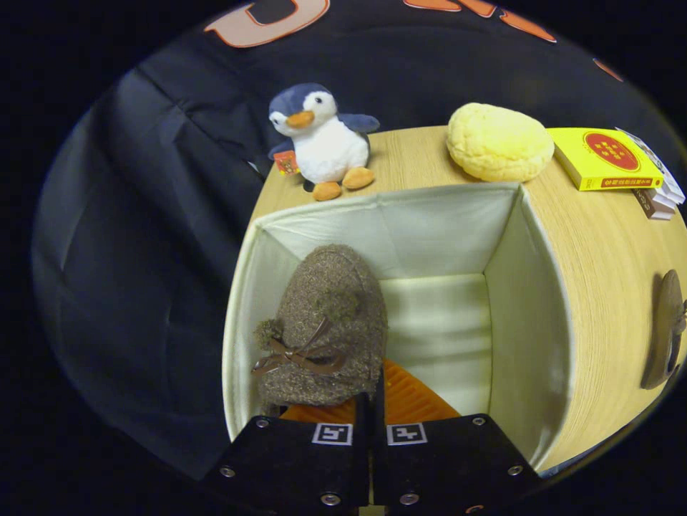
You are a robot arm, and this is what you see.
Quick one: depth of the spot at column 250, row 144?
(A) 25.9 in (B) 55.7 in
A
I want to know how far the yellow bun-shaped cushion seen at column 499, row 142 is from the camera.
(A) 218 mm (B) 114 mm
A
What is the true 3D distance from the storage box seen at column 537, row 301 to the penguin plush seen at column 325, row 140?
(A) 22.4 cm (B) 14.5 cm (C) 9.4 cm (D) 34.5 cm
D
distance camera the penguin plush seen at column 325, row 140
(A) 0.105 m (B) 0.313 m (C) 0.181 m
B
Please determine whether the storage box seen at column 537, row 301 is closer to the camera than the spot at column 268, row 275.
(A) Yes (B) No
A
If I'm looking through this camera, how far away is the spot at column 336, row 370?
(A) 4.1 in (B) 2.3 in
A
